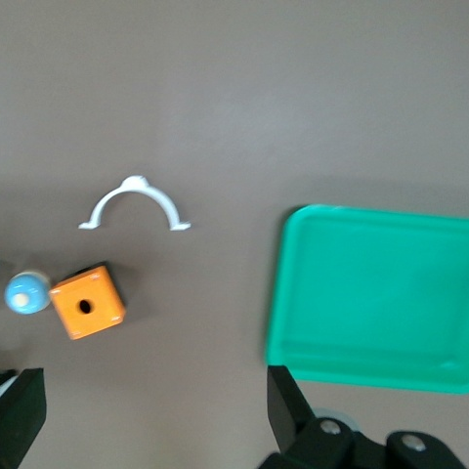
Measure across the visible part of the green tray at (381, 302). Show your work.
Actual size ≈ 26.4 cm
Opposite edges: (375, 385), (393, 212)
Apparent size = √((393 − 375)² + (385 − 212)²) = 174 px
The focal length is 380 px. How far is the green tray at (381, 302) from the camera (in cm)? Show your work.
Depth = focal length × actual size ÷ apparent size = 380 × 26.4 ÷ 174 = 57.7 cm
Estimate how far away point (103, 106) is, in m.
0.516
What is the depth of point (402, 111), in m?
0.510
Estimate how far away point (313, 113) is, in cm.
51.3
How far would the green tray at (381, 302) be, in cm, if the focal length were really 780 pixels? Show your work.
Depth = focal length × actual size ÷ apparent size = 780 × 26.4 ÷ 174 = 118.3 cm
